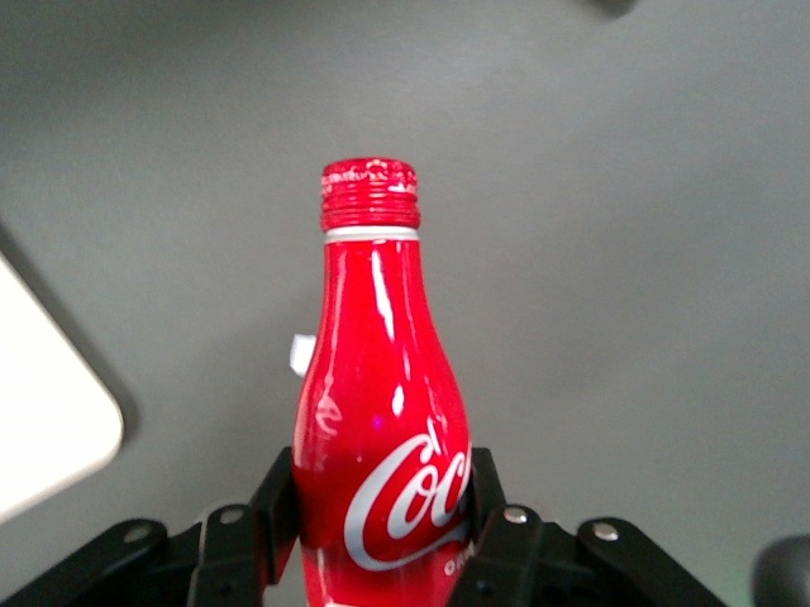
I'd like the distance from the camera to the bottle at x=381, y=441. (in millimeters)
About 120 mm from the camera.
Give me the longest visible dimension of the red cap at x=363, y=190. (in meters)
It measures roughly 0.026 m.
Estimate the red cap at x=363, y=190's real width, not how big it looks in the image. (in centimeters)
About 1.7 cm across.
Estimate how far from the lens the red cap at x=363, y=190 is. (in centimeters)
It's roughly 12.8 cm from the lens.
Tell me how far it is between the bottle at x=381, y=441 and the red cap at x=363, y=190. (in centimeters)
6.5 cm
